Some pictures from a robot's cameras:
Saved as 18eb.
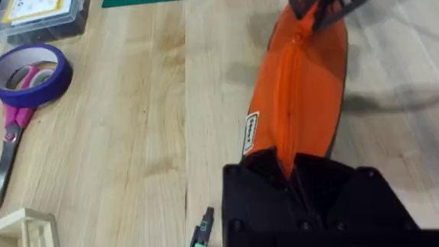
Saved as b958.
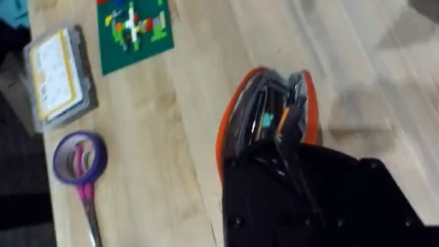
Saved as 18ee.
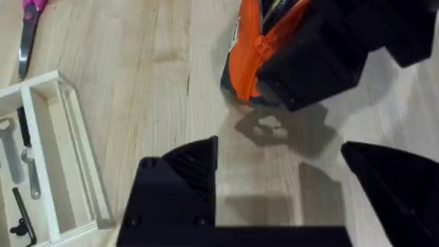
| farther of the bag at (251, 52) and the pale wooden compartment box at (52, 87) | The pale wooden compartment box |
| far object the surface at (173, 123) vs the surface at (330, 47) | The surface at (173, 123) |
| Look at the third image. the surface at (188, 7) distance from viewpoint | 394 millimeters |
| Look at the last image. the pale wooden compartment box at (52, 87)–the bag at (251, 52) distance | 230 millimeters |
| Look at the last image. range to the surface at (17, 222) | 287 millimeters |
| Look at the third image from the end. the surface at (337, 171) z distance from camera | 140 millimeters |
